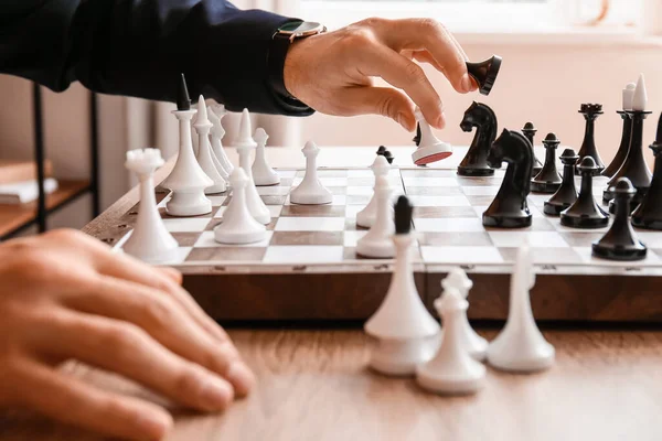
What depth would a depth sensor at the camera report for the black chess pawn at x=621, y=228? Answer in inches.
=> 32 in
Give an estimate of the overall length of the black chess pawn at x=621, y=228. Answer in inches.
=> 2 in
